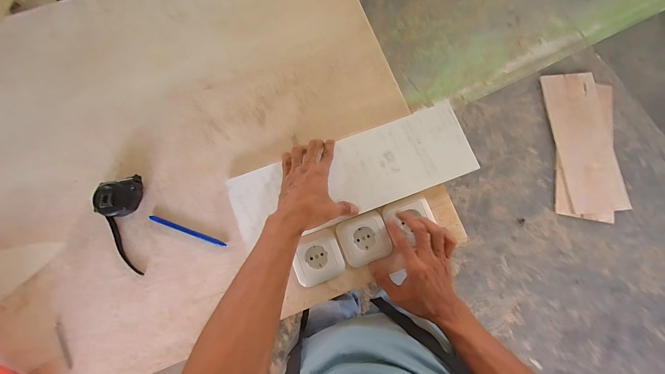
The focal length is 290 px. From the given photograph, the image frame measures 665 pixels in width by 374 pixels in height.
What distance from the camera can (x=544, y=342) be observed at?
119.1 cm

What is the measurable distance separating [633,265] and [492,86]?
98.4 cm

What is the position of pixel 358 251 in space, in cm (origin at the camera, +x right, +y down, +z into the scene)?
(4.4, 10.7, 47.7)

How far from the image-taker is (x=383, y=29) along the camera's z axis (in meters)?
1.45

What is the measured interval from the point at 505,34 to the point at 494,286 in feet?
4.04

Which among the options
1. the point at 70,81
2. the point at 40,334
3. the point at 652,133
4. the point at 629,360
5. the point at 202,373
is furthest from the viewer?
the point at 652,133

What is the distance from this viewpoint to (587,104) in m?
1.36

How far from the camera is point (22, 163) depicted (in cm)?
46.4

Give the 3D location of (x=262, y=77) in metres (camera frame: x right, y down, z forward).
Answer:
(-0.129, -0.202, 0.528)

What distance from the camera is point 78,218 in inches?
18.42

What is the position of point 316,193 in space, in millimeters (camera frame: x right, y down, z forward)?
(-23, 9, 404)

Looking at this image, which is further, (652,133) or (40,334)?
(652,133)

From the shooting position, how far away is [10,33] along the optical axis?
49.8 cm

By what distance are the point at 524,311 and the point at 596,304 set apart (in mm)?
292

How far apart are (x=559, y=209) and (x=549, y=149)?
0.28m

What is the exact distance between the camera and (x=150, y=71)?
518 mm

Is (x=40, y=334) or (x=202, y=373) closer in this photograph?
(x=202, y=373)

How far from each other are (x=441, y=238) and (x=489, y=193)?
1.02m

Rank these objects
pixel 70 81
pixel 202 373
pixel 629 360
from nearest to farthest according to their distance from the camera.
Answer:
1. pixel 202 373
2. pixel 70 81
3. pixel 629 360

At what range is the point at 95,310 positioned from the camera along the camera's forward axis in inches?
17.55

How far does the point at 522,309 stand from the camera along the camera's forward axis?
47.91 inches

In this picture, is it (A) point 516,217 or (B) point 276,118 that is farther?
(A) point 516,217

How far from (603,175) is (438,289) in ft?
4.63
